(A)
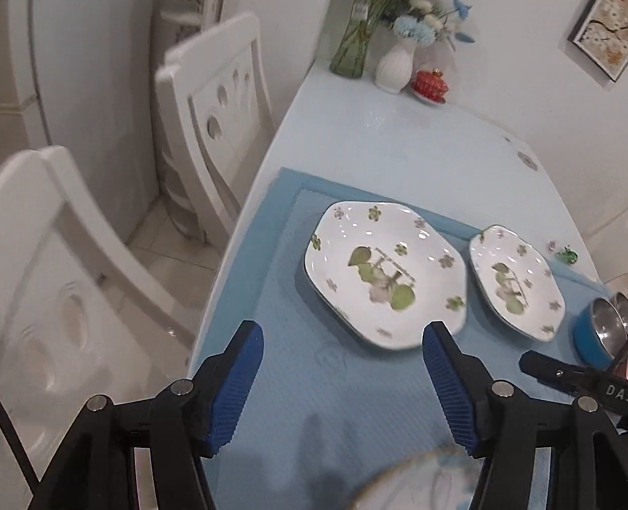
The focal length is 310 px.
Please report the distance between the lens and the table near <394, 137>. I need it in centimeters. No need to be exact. 57
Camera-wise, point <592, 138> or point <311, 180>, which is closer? point <311, 180>
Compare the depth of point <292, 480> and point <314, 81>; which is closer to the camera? point <292, 480>
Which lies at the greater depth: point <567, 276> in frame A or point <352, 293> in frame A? point <567, 276> in frame A
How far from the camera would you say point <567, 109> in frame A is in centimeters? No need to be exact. 70
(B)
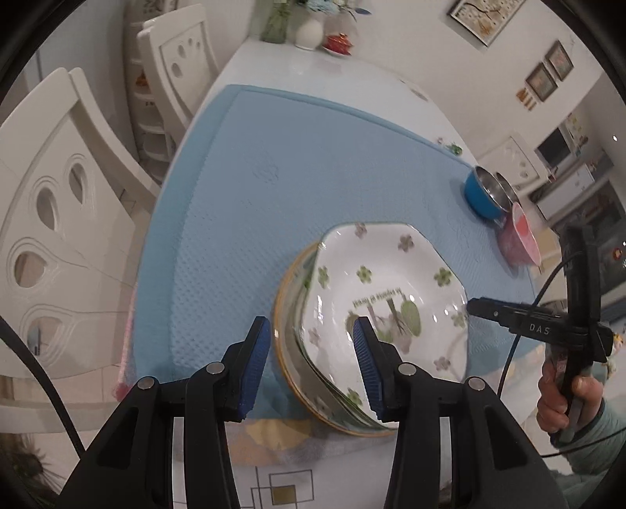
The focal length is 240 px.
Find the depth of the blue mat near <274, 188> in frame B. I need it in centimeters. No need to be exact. 27
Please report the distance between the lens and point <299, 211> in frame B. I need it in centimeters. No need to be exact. 26
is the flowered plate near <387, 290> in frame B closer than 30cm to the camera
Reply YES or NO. YES
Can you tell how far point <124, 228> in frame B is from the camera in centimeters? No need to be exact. 26
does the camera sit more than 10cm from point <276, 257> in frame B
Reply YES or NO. YES
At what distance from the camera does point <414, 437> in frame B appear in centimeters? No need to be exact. 5
